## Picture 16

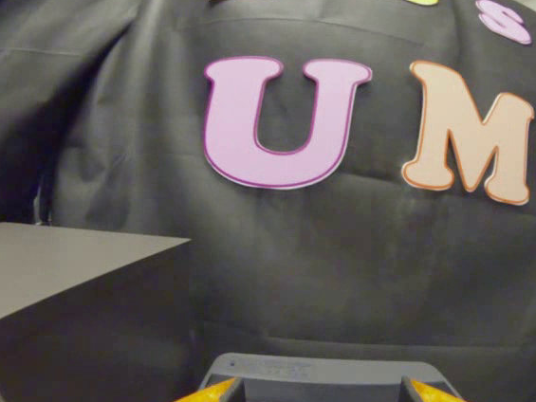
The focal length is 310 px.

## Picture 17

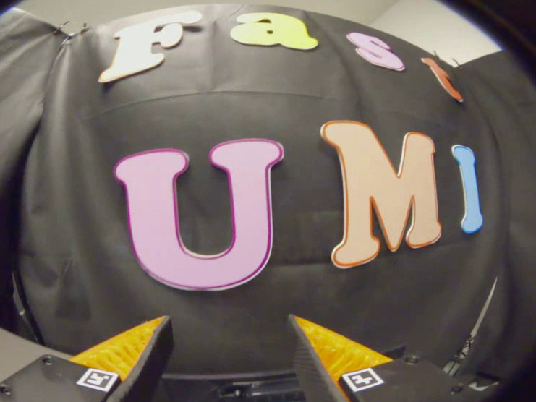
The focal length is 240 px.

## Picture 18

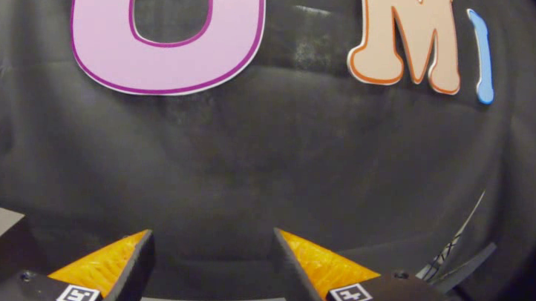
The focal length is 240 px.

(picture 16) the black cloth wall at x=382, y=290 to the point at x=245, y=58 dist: 53.4 centimeters
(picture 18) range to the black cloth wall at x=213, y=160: 22.2 centimeters
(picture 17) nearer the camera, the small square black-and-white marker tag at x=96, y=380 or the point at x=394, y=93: The small square black-and-white marker tag at x=96, y=380
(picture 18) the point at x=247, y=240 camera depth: 26.9 centimeters
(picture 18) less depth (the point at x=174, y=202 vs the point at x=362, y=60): The point at x=362, y=60
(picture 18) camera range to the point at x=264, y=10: 16.7 centimeters
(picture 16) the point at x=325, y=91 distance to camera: 49.7 centimeters
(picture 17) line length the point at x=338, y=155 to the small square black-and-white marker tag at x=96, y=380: 44.7 centimeters
